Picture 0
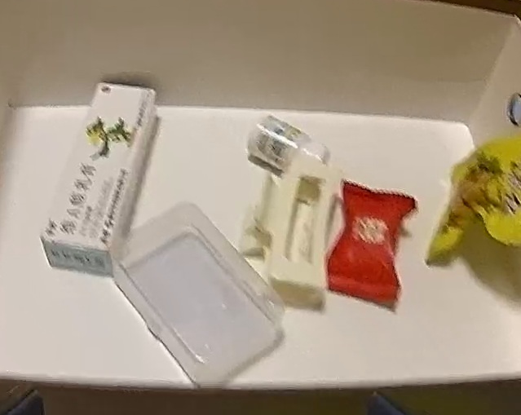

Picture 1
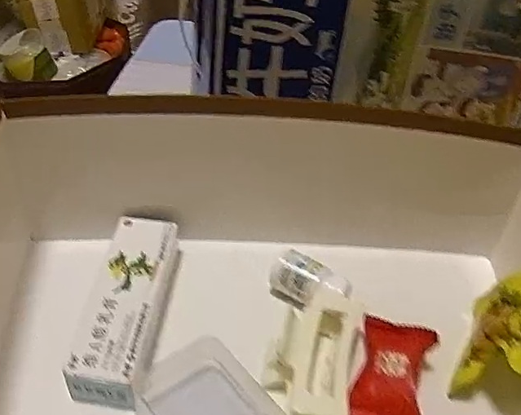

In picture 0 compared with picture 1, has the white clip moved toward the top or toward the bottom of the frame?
toward the top

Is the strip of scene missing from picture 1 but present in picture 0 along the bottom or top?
bottom

